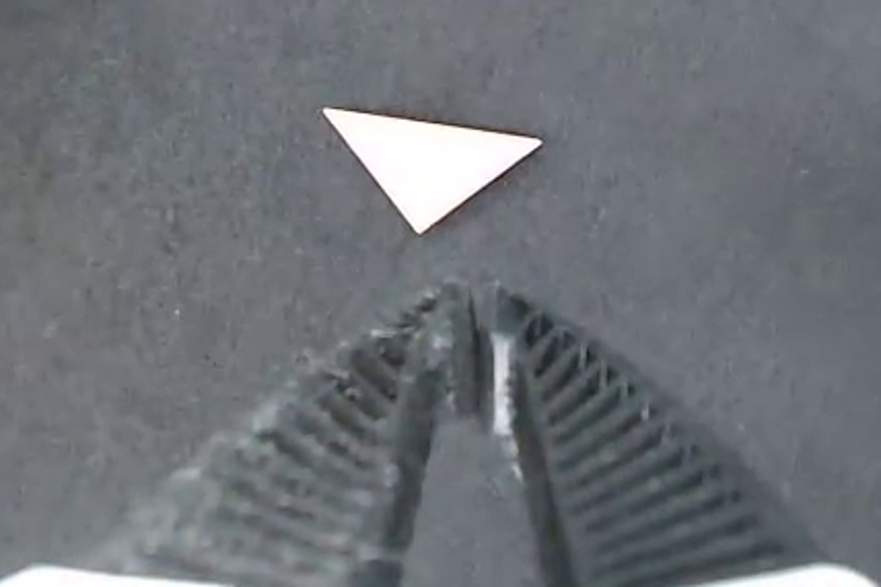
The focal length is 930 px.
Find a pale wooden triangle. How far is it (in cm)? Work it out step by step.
Position in the image: (433, 161)
Edges: (417, 231), (432, 123)
Span in the image = √((432 - 417)² + (231 - 123)²) = 109 px
Actual span ≈ 2.6 cm
Distance from the camera = focal length × actual span / span in the image = 930 × 2.6 / 109 = 22.2 cm
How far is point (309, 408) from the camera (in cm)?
9.9
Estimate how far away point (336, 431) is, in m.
0.096
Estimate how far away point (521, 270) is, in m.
0.229
